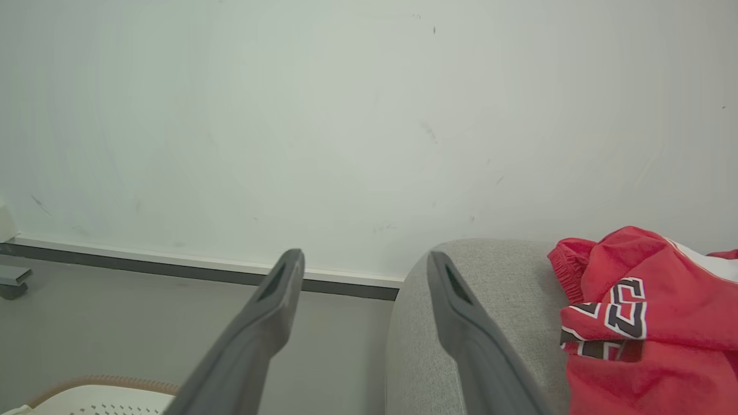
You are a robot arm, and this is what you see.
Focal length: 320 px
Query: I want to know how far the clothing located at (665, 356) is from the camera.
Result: 170 millimetres.
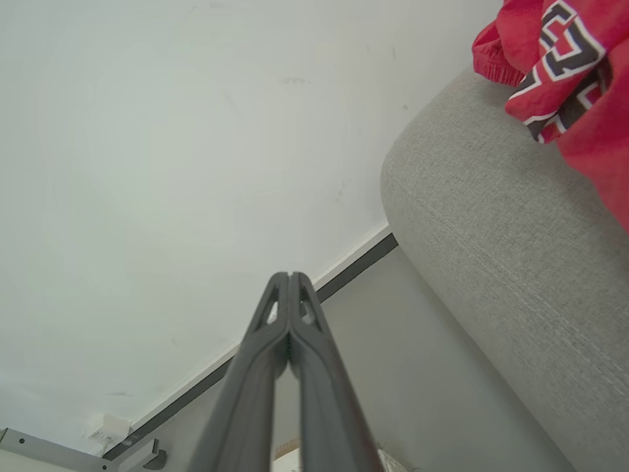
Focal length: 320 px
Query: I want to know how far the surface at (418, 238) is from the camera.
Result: 340 millimetres.
